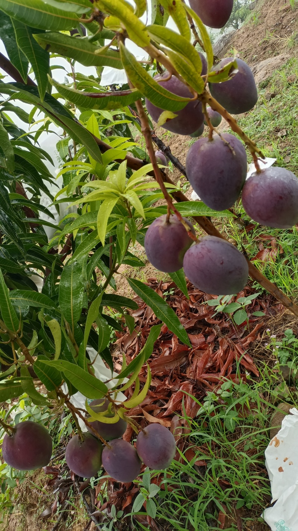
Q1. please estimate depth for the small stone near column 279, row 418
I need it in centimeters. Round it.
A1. Depth: 163 centimeters.

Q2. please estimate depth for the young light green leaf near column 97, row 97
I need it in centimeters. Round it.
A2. Depth: 62 centimeters.

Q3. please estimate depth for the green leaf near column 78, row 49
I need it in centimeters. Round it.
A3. Depth: 61 centimeters.

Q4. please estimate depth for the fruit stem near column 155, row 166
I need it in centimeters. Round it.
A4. Depth: 56 centimeters.

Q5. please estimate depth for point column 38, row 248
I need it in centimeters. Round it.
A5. Depth: 149 centimeters.

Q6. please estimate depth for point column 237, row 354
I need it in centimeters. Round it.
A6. Depth: 192 centimeters.

